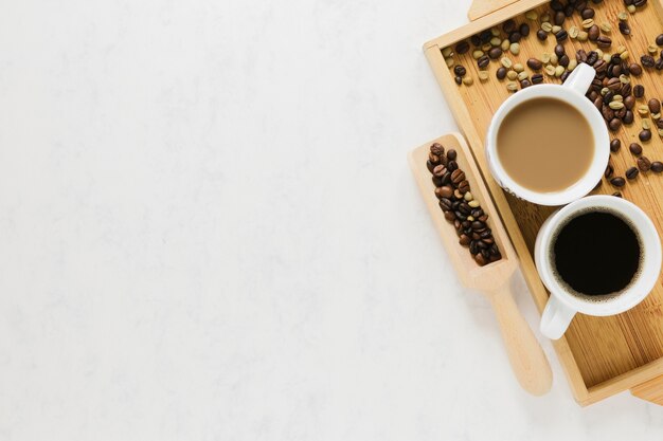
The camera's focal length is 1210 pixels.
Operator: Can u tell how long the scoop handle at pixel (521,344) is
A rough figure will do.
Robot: roughly 8 centimeters
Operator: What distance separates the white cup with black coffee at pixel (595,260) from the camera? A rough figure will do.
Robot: roughly 85 centimeters
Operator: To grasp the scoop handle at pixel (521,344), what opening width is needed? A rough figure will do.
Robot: roughly 2 centimeters
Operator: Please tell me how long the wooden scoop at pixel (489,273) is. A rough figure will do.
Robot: roughly 20 centimeters
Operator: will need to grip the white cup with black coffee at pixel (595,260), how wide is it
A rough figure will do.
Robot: roughly 9 centimeters
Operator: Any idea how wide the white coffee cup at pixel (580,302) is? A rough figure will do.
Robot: roughly 8 centimeters
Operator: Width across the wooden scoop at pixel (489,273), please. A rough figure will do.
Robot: roughly 4 centimeters
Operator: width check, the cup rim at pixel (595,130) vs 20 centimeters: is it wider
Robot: no
